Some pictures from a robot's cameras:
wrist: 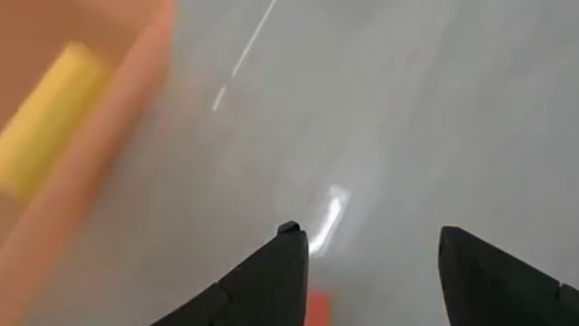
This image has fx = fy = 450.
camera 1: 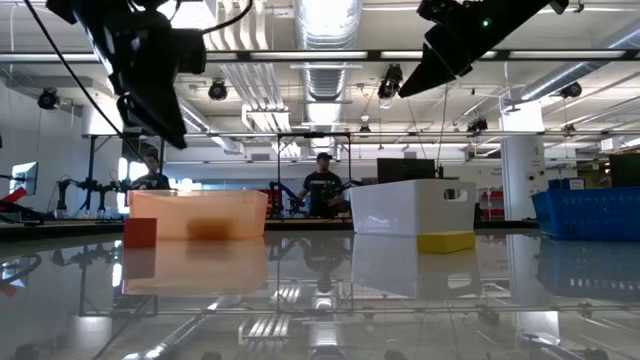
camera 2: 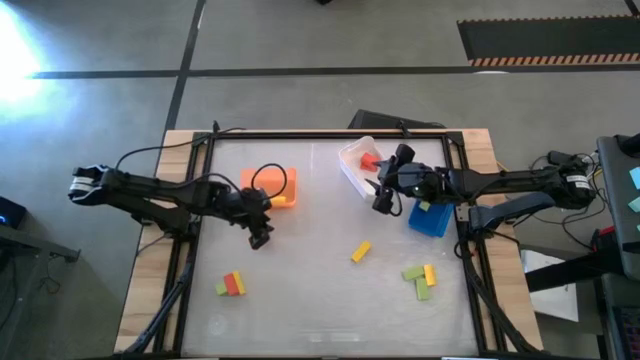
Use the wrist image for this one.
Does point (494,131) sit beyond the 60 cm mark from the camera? no
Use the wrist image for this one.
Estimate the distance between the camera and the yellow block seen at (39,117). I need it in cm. about 20 cm
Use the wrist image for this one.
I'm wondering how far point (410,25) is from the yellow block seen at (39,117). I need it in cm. about 20 cm
